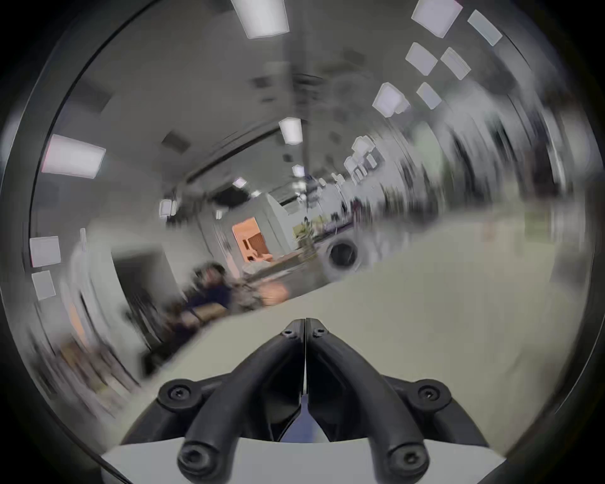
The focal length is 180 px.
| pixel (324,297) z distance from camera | 98.1 cm |
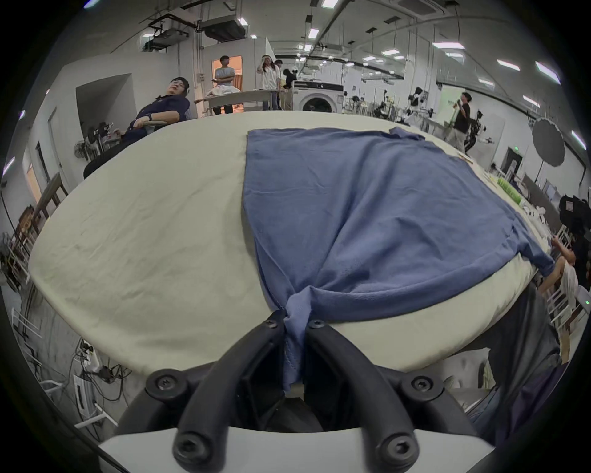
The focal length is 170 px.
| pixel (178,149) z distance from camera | 34.4 cm |
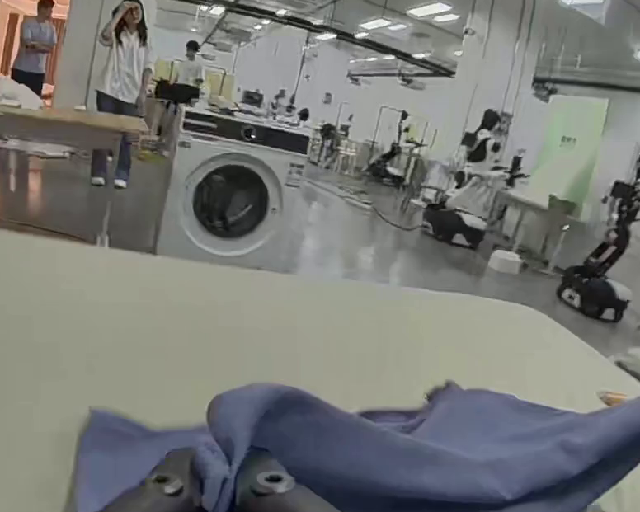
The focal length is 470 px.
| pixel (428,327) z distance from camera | 98.6 cm |
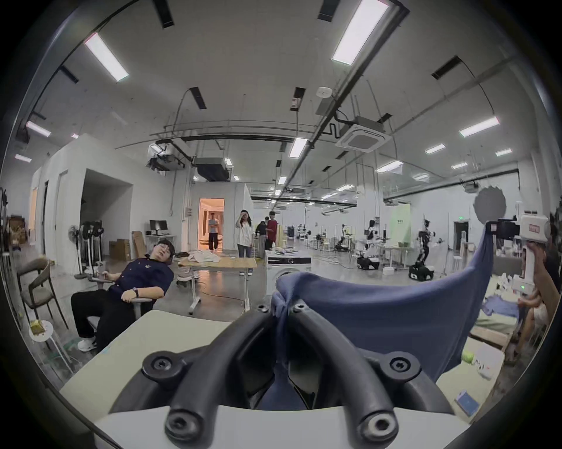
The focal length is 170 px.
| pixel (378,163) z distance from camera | 720.7 cm |
